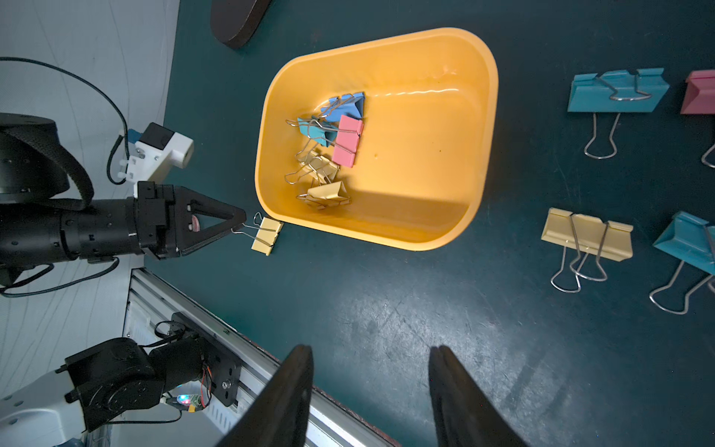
Shift needed to aim at the blue clip near 626,90, excluding any forward motion? Answer: right: 190 millimetres, then up: 84 millimetres
What's the approach distance from the fingertips to the blue clip near 626,90? Answer: 140 millimetres
